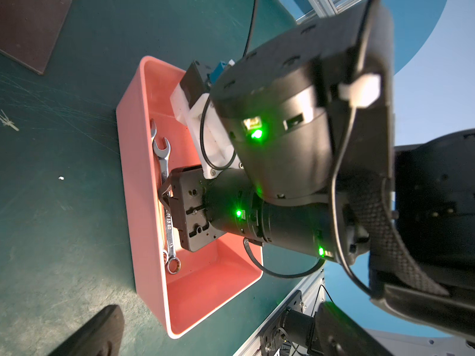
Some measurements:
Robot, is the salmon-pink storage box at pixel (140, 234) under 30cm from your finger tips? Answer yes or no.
Yes.
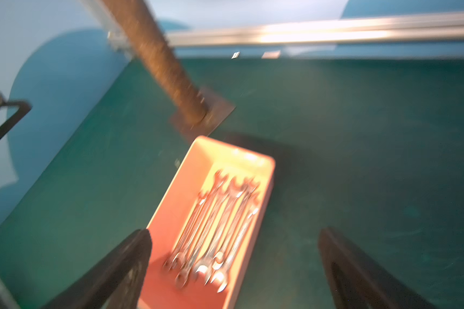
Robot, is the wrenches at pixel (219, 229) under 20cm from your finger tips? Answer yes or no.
No.
